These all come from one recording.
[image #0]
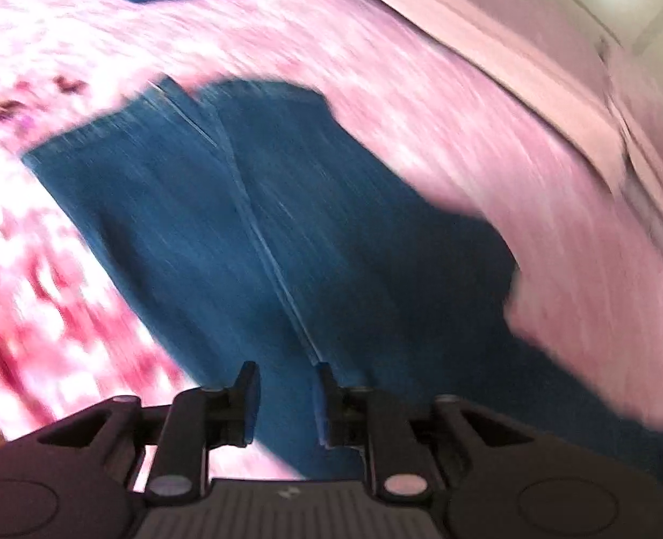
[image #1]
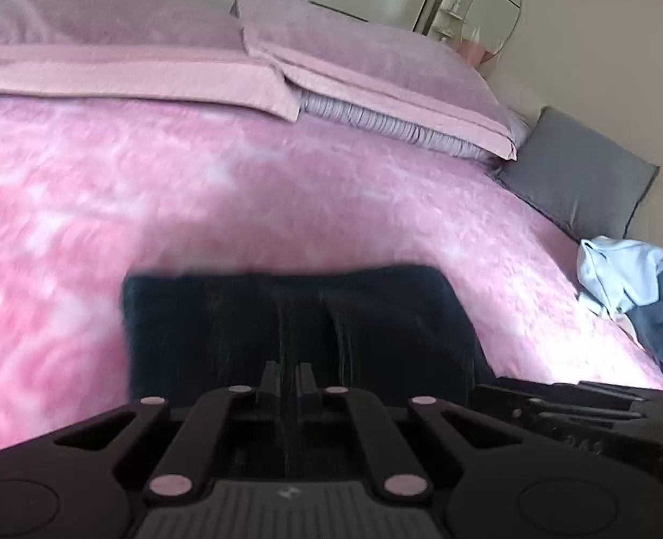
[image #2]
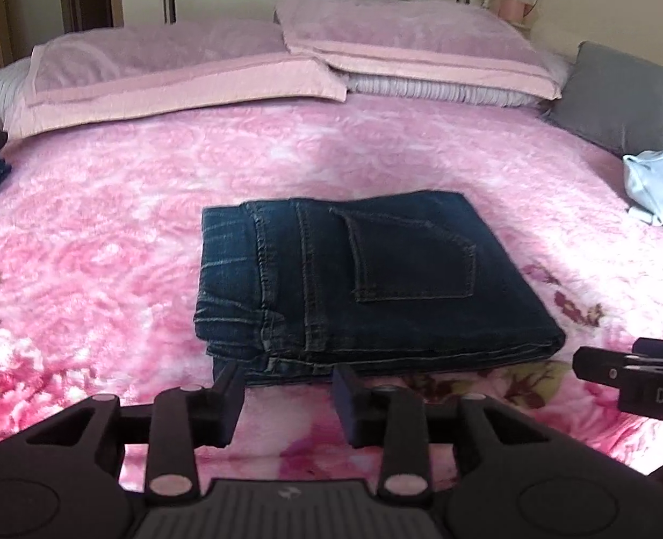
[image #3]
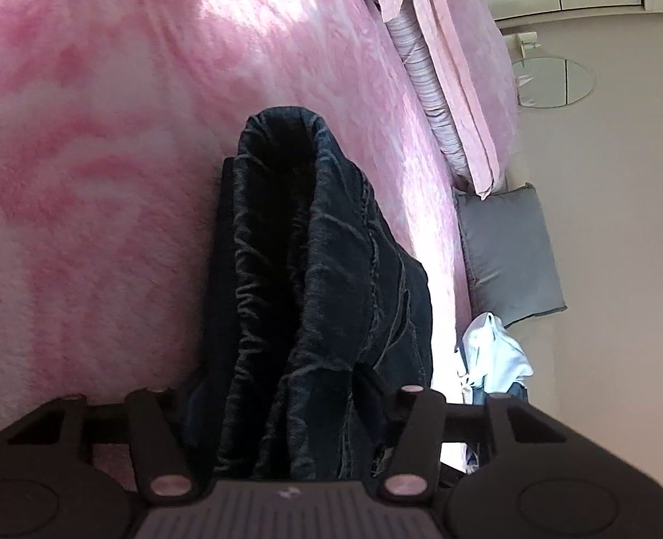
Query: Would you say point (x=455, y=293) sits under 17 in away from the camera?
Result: no
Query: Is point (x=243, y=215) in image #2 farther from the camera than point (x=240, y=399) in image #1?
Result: yes
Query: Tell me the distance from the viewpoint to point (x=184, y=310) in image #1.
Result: 8.9 in
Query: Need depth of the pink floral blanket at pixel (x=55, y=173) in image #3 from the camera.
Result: 3.8 in
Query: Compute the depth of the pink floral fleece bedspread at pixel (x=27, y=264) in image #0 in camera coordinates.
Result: 6.5 in
